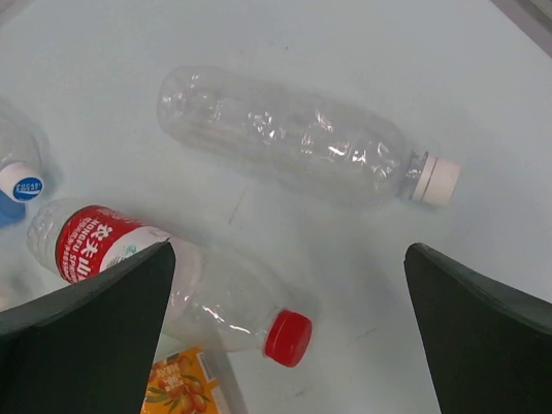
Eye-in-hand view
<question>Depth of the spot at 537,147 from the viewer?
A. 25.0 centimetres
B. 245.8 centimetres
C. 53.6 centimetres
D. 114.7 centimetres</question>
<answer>A</answer>
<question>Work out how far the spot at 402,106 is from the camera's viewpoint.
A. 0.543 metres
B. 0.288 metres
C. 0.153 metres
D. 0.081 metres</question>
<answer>B</answer>
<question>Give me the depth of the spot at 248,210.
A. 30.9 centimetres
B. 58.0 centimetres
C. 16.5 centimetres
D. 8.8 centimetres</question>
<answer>A</answer>
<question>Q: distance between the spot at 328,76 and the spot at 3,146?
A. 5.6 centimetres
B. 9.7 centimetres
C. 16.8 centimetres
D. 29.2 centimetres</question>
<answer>D</answer>
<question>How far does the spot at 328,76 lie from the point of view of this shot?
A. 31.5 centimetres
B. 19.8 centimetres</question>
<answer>A</answer>
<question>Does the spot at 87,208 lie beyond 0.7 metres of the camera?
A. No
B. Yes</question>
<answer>A</answer>
